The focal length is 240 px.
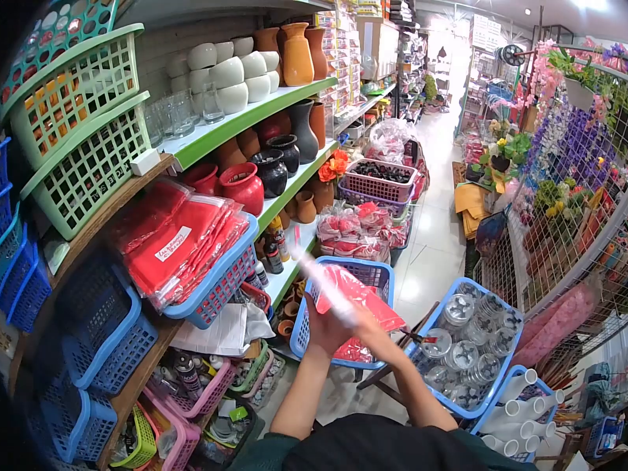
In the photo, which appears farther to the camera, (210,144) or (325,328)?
(210,144)

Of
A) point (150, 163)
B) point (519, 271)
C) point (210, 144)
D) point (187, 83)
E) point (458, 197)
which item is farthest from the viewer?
point (458, 197)

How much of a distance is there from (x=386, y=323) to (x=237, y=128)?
60.6cm

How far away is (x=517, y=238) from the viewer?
3.293ft

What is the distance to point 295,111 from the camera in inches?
35.88

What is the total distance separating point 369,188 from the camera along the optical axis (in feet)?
4.441

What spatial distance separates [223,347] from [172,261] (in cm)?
38.0

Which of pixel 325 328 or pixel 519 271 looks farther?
pixel 519 271

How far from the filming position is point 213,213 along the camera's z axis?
1.573 ft

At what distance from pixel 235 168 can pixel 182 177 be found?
182mm

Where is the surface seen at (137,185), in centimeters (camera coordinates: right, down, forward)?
(-31.3, -8.5, 33.3)

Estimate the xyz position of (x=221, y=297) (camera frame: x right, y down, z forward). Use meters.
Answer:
(-0.219, 0.144, 0.522)

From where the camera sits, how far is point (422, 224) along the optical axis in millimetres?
2207

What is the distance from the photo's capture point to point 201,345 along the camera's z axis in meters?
0.654

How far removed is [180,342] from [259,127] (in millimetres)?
835

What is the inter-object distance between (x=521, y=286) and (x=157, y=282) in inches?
54.17

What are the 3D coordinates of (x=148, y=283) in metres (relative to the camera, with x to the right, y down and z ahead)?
(-0.321, 0.092, 0.375)

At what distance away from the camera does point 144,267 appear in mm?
412

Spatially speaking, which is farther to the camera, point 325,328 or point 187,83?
point 187,83

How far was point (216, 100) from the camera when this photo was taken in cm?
54.1

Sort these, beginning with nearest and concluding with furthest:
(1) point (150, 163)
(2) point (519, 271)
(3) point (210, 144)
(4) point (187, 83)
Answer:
(1) point (150, 163), (3) point (210, 144), (4) point (187, 83), (2) point (519, 271)

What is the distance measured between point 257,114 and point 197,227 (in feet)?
1.207

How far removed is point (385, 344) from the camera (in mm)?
353
